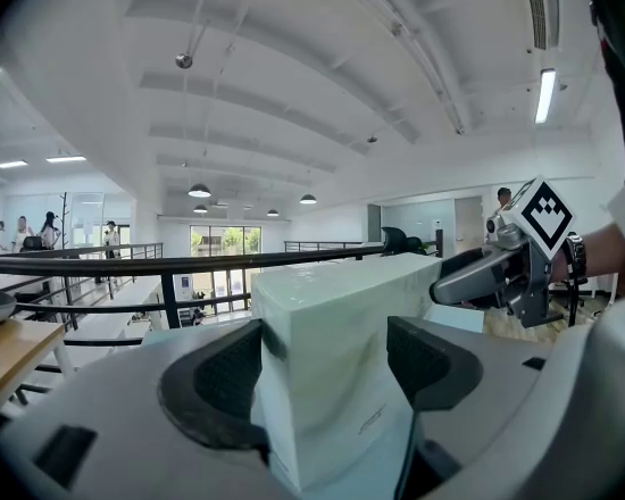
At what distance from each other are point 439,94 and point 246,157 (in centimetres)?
495.3

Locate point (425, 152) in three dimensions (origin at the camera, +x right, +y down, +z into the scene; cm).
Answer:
(275.8, -237.0, 329.5)

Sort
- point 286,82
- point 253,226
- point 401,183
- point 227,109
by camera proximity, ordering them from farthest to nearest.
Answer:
1. point 253,226
2. point 401,183
3. point 227,109
4. point 286,82

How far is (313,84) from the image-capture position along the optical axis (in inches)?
86.69

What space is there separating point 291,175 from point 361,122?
3400 millimetres

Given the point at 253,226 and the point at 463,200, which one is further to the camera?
the point at 253,226

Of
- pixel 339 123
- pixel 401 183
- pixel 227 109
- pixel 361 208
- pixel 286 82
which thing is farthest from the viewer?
pixel 361 208

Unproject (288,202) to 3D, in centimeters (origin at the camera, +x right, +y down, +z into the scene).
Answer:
(-116.7, -221.1, 784.1)

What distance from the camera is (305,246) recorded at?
708.0 cm

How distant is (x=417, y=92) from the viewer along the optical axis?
1.963 meters

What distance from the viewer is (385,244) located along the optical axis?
1177 millimetres

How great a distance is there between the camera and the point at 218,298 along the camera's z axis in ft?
2.939

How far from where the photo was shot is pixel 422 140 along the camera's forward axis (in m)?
3.277

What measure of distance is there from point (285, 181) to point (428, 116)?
489.8 centimetres

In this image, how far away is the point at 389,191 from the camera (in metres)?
4.260

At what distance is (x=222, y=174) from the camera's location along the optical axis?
209.93 inches

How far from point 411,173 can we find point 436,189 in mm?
792

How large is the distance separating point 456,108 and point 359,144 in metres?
2.668

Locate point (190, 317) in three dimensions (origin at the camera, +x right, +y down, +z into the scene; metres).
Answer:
(-5.205, 2.930, 6.340)

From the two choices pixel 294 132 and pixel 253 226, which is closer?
pixel 294 132

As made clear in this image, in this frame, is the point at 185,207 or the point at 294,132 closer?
the point at 294,132

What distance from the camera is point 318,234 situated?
6.844 metres

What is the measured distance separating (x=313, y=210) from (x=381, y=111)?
15.102 feet
